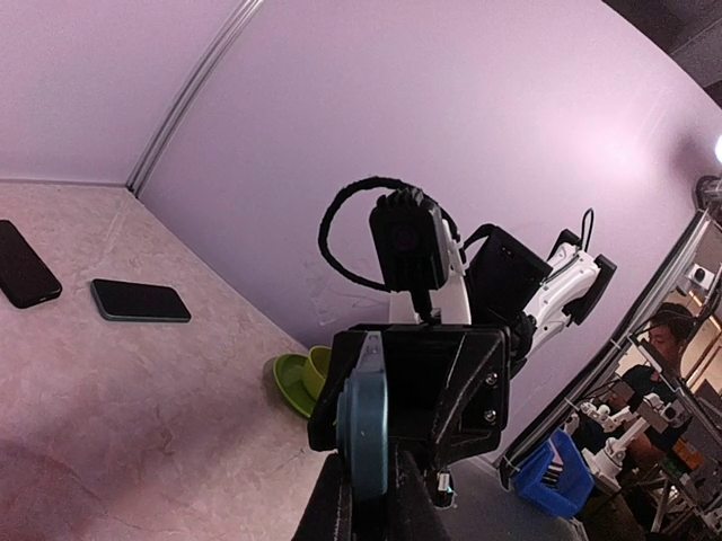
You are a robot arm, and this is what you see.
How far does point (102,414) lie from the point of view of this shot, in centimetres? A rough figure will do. 31
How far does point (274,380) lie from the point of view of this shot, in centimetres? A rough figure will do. 53
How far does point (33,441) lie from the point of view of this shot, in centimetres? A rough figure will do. 23
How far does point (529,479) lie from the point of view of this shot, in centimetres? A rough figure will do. 66
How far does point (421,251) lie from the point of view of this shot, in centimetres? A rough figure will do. 21
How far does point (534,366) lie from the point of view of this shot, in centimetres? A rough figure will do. 71
